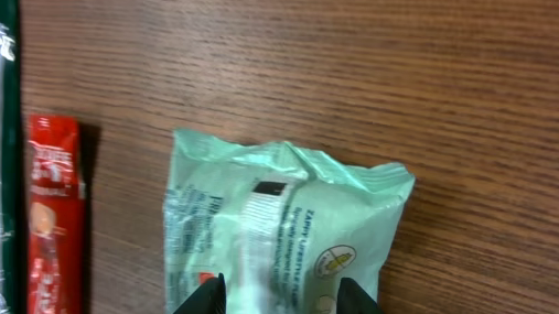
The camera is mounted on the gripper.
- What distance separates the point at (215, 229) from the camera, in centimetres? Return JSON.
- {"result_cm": 10.8}
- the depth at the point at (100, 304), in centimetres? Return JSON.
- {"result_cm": 17.1}
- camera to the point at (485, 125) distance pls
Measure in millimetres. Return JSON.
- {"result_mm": 113}
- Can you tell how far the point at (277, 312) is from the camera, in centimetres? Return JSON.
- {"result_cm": 10.1}
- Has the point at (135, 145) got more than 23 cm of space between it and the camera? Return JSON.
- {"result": false}
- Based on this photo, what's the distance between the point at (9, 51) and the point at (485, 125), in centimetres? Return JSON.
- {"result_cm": 21.9}
